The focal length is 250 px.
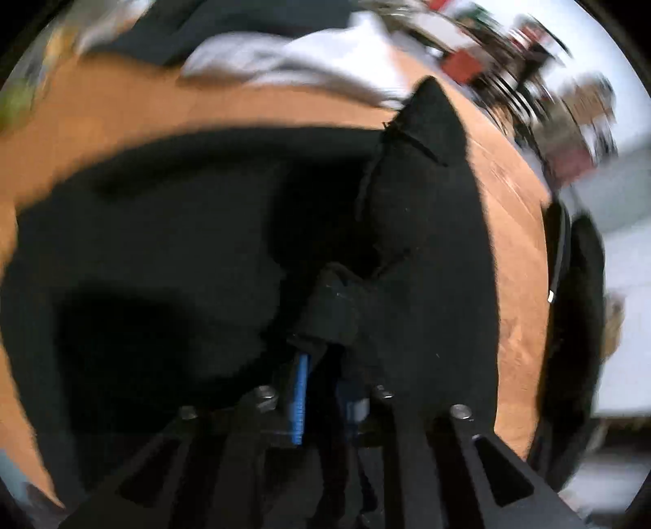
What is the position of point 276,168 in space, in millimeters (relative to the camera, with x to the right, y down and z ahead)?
(-31, -73, 155)

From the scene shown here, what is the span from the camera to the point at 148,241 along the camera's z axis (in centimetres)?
13.1

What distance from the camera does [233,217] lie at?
0.146 m

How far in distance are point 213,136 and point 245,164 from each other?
0.033 meters

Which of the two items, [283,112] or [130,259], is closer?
[130,259]

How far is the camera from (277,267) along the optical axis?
150mm

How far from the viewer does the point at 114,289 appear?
0.120m

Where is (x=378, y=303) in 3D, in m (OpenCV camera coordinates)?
(0.034, 0.016, 0.152)

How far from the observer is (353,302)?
14.2 cm

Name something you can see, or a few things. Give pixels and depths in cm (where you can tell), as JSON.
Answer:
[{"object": "dark chair", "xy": [578, 305]}, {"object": "black garment", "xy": [183, 244], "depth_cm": 13.7}, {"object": "wooden table", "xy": [122, 110]}]

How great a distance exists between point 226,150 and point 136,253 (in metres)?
0.090

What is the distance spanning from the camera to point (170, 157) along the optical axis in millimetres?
133

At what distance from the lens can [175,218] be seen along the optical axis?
0.137 metres

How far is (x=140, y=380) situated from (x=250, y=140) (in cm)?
17.6

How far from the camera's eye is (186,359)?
13.0 cm

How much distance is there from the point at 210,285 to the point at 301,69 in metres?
0.205
